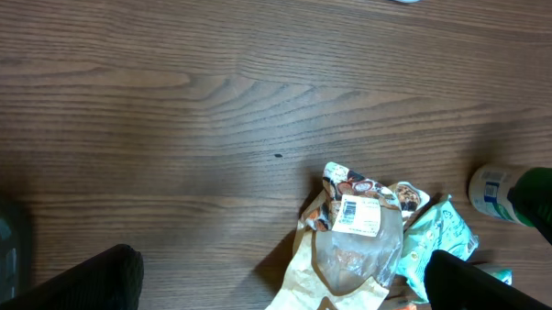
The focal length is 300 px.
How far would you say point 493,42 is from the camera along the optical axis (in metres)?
0.373

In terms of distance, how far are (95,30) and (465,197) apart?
45.9 cm

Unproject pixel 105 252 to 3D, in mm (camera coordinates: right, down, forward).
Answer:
(-49, 28, 85)

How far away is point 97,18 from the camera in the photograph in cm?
28.4

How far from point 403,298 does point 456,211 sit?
4.74 inches

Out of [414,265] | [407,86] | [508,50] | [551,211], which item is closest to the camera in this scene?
[551,211]

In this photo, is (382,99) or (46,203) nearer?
(46,203)

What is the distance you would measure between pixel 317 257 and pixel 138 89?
245 mm

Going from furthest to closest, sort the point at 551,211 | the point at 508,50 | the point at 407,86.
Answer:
the point at 508,50 → the point at 407,86 → the point at 551,211

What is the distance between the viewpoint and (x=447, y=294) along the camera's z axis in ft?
0.272

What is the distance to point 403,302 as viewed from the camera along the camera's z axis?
1.118 ft

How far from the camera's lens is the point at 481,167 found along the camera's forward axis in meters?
0.370

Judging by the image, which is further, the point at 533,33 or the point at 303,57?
the point at 533,33

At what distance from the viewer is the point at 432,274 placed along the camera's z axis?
0.300 ft

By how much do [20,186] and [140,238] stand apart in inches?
4.58

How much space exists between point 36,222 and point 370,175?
1.135 ft

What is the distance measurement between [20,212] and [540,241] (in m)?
0.623

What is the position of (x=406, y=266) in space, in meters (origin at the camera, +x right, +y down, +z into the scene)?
(0.145, 0.124, 0.325)

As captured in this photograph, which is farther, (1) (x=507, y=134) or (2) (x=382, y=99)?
(1) (x=507, y=134)

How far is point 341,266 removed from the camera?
31.9 centimetres

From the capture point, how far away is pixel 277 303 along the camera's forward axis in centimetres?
26.0

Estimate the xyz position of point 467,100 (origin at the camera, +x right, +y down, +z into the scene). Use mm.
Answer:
(241, -69, 369)

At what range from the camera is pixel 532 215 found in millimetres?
288
